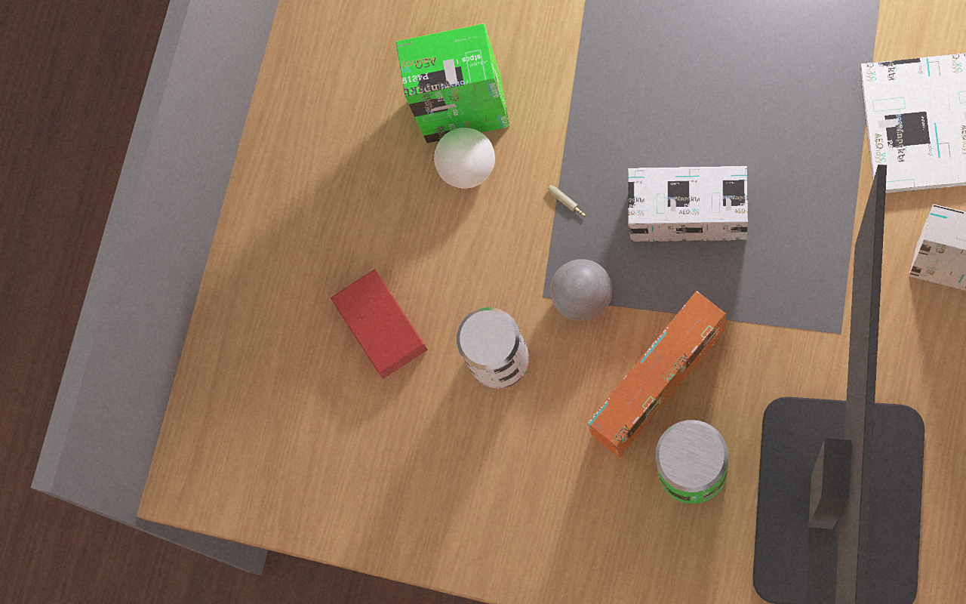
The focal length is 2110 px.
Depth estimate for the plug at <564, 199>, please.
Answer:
Approximately 2.32 metres.
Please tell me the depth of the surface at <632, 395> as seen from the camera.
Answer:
Approximately 2.18 metres.
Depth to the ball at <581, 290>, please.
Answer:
Approximately 2.23 metres.
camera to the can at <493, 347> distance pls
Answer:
Approximately 2.17 metres.
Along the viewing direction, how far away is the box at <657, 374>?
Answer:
Approximately 2.19 metres.
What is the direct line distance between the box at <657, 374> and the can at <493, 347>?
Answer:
Approximately 0.17 metres.
